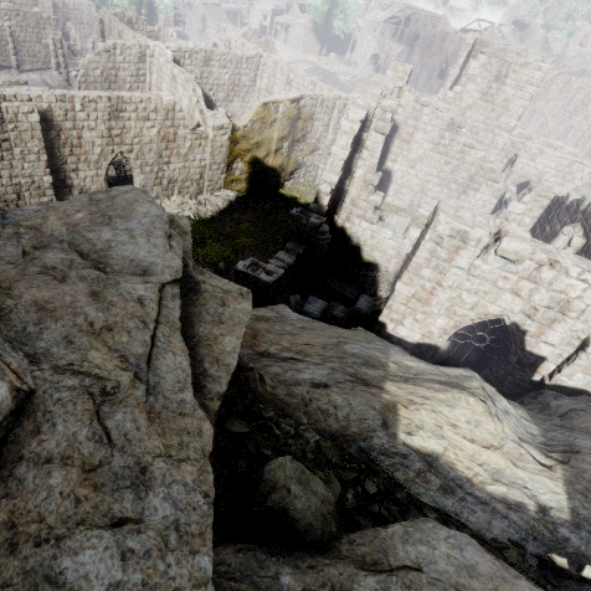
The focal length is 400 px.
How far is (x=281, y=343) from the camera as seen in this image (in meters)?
7.41

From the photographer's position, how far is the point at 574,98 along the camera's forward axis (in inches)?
1970

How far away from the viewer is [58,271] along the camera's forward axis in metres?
3.97

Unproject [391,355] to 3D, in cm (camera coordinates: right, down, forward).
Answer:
(173, 111, 746)

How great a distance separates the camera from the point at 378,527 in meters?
3.86

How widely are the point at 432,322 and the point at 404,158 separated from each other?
64.1 feet

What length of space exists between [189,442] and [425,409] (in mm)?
3972

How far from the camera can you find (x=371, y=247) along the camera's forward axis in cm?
2227

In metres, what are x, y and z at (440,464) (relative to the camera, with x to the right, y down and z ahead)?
(1.84, 2.20, 5.30)

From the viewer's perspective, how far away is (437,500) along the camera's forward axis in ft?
16.2

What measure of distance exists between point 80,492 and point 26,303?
1934 millimetres

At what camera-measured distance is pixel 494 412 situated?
6347 mm

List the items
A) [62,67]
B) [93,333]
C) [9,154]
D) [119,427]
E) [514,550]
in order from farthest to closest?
[62,67]
[9,154]
[514,550]
[93,333]
[119,427]

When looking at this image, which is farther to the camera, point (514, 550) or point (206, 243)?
point (206, 243)

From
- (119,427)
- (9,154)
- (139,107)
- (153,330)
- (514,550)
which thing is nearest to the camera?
(119,427)

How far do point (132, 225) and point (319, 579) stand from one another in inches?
173

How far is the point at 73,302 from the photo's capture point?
3627 mm

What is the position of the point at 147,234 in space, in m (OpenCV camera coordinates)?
(-1.92, -0.78, 4.95)

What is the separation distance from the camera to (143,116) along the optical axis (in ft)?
65.6

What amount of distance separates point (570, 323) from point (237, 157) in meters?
20.2

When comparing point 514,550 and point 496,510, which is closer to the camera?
point 514,550

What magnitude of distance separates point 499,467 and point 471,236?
19.1 feet
